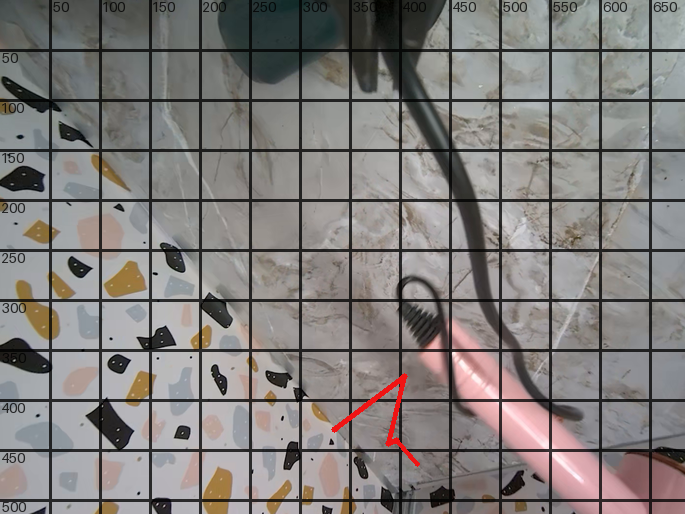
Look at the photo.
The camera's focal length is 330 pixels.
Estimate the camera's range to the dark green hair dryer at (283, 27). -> 28.4 centimetres
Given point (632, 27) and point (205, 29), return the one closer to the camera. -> point (632, 27)
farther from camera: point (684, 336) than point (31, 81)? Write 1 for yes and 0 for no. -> 0
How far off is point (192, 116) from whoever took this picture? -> 42.6 centimetres
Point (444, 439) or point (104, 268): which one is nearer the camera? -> point (104, 268)
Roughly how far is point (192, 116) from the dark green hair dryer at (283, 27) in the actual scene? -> 19.2 centimetres
